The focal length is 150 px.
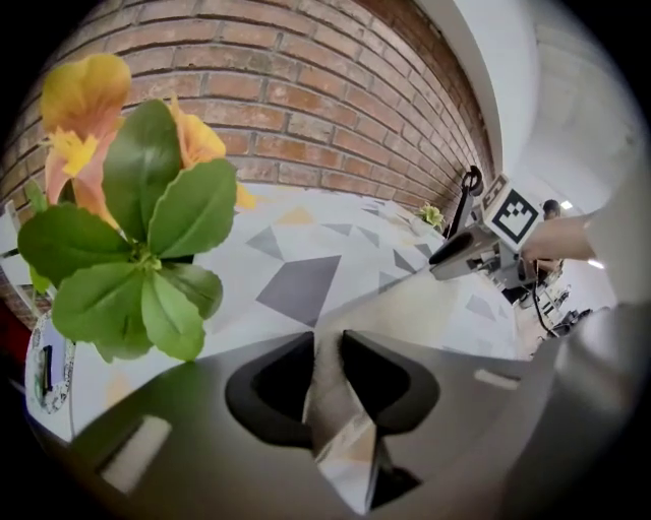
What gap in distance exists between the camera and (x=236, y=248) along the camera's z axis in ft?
0.560

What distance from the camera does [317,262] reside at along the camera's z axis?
19.5 cm

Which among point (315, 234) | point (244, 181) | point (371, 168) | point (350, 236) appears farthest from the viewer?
point (371, 168)

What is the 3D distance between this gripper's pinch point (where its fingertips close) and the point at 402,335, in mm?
83

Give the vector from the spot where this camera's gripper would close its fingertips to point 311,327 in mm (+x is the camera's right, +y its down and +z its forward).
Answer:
(-23, 8, 18)

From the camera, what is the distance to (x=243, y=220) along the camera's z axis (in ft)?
0.707

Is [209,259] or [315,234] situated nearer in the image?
[209,259]

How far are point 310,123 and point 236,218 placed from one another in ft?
0.938

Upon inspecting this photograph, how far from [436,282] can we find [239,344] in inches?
11.02

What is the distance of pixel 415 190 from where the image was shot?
64.2 cm

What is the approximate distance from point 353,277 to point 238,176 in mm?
340

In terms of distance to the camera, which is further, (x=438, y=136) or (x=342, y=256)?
(x=438, y=136)

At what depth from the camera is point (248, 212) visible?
0.237m

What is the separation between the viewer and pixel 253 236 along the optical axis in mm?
196

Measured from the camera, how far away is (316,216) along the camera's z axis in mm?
292

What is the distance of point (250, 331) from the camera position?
109mm

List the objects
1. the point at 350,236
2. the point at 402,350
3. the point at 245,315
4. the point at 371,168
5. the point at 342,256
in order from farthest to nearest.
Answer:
the point at 371,168 > the point at 350,236 > the point at 342,256 > the point at 245,315 > the point at 402,350

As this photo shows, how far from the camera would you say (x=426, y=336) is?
149 mm

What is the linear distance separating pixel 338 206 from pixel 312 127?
0.207 meters

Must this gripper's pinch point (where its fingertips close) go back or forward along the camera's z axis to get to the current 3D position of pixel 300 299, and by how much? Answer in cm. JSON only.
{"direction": "forward", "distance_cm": 3.7}

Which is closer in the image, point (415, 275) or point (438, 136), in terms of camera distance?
point (415, 275)

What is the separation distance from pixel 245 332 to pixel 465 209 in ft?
3.651

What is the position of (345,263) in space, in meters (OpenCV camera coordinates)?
(0.023, 0.008, 0.210)

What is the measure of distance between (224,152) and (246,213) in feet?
0.613

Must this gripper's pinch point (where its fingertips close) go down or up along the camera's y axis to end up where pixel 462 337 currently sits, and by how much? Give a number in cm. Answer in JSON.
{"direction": "down", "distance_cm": 5.9}

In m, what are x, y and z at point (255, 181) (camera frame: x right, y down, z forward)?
(-0.177, -0.187, 0.329)

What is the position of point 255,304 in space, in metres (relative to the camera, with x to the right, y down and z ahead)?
(-0.066, 0.042, 0.128)
